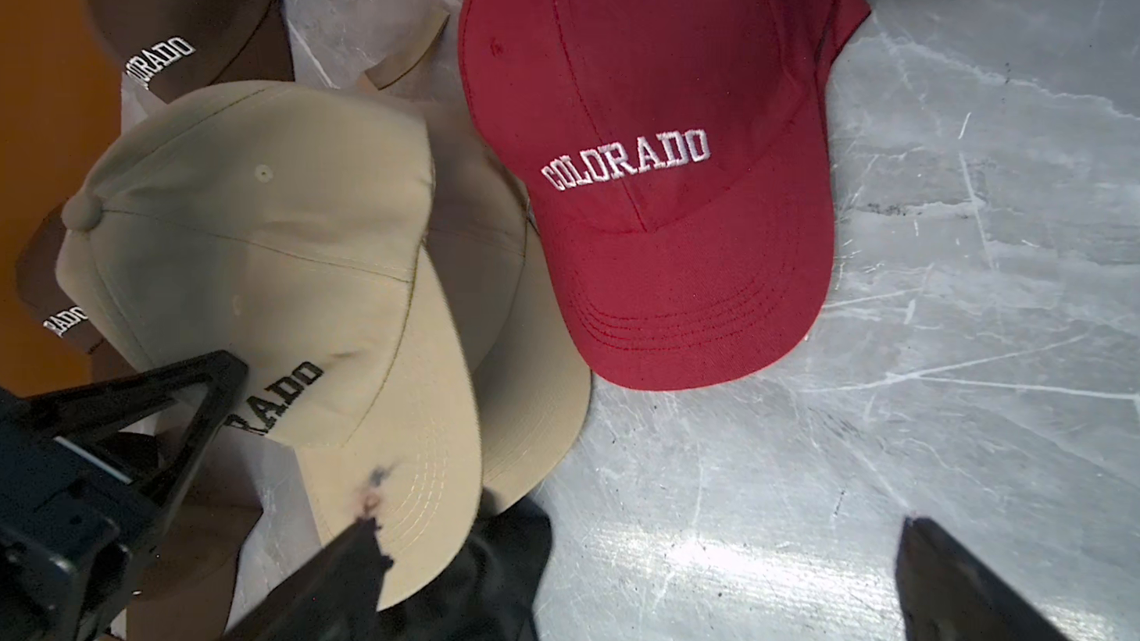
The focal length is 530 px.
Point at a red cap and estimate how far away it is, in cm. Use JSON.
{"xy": [652, 35], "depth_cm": 20.2}
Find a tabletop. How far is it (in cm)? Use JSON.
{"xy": [1082, 279], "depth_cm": 22.2}
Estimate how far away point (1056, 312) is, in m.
0.226
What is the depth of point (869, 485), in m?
0.255
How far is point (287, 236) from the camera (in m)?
0.251
